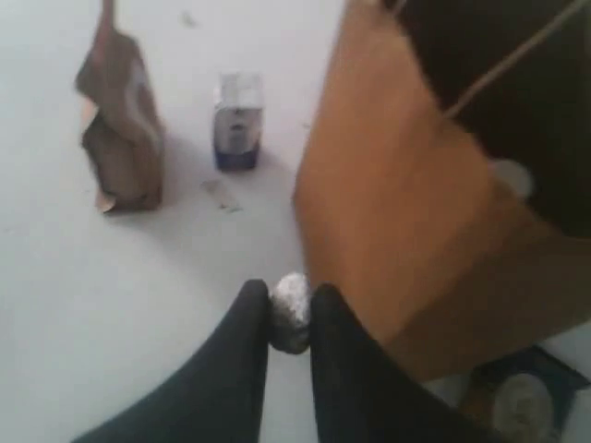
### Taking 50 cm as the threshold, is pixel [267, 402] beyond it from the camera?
No

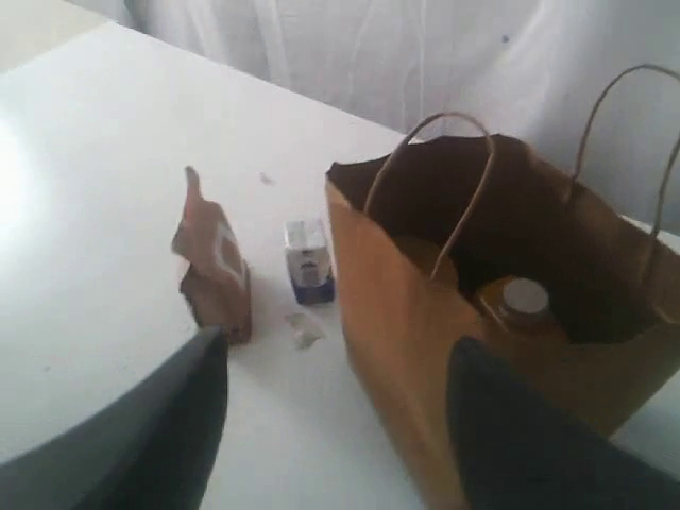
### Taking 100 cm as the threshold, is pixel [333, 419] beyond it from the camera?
No

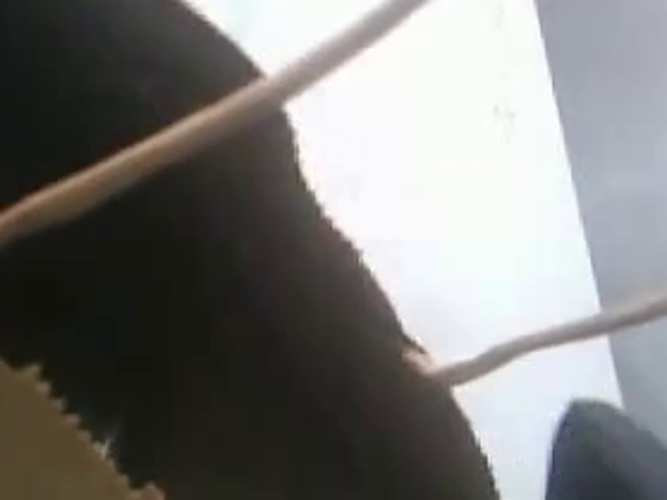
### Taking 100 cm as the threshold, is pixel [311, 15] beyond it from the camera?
No

